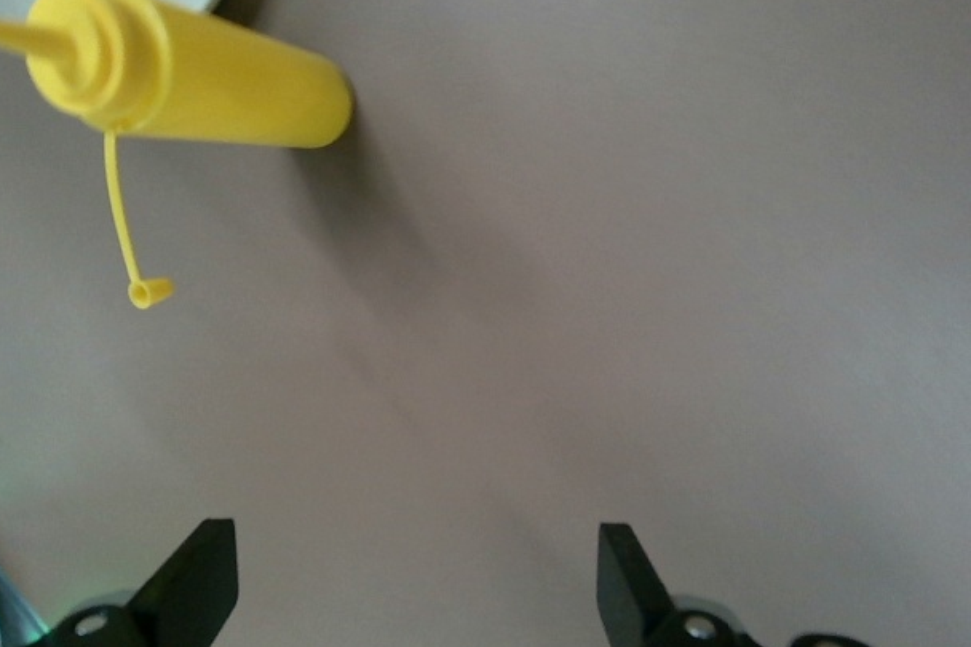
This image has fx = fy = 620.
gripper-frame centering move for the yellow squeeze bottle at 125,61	left: 0.09 metres, up: 0.13 metres
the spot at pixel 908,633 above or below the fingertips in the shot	below
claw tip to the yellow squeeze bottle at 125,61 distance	0.17 metres
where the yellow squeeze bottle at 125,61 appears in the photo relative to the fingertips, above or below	above
